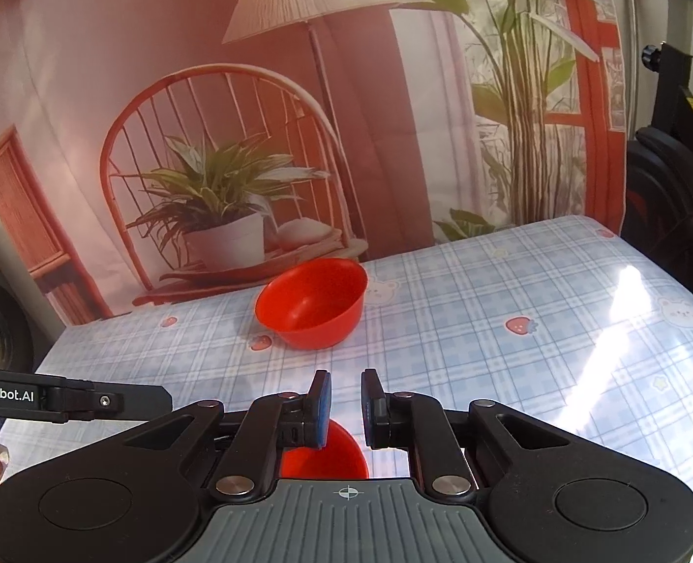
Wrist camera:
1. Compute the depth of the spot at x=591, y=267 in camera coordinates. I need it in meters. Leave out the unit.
0.353
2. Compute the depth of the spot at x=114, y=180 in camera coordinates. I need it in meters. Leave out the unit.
0.512
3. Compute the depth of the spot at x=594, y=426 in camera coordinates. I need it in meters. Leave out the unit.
0.215
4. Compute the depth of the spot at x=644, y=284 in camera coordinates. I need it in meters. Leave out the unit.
0.307
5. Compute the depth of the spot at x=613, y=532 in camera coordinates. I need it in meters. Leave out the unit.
0.035
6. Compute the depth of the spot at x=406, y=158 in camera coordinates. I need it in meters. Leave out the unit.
0.527
